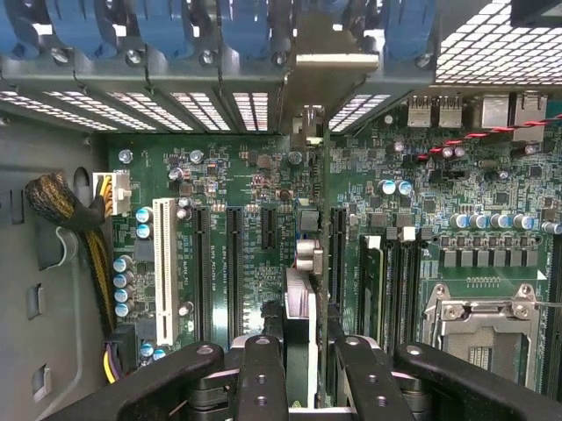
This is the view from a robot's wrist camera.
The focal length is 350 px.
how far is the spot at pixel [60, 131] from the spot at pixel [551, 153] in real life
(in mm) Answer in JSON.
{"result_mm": 280}
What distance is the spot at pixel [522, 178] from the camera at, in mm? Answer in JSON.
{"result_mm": 212}
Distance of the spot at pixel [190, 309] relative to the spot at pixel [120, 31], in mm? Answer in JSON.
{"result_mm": 158}
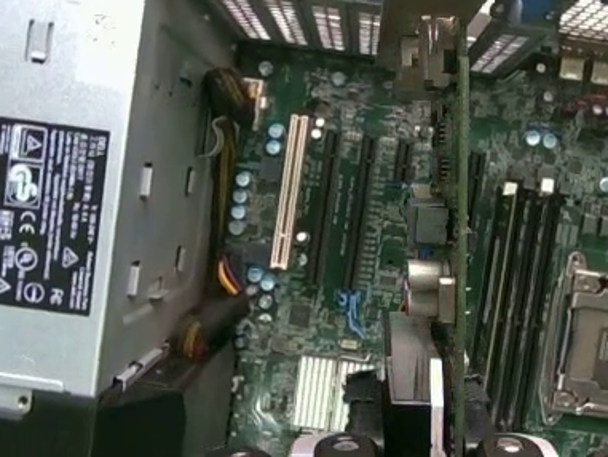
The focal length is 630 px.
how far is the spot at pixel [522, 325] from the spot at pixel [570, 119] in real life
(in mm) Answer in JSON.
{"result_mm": 122}
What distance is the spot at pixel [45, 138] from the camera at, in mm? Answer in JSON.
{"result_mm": 225}
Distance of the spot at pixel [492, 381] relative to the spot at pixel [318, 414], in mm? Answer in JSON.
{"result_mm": 102}
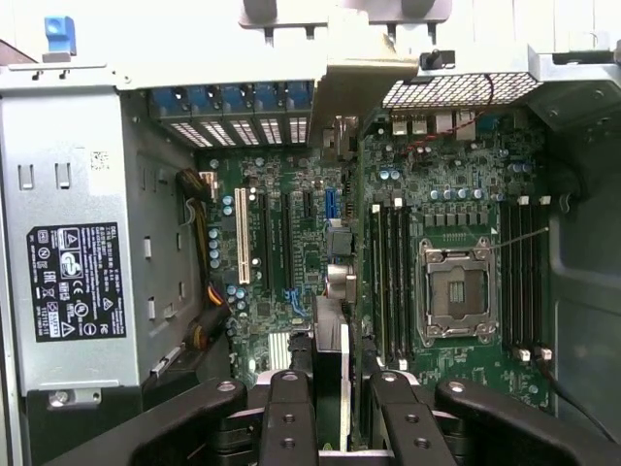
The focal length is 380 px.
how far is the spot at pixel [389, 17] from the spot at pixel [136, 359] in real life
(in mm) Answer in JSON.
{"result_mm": 364}
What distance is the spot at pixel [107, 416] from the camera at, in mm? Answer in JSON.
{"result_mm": 213}
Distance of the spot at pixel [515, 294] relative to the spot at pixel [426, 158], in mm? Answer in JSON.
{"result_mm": 155}
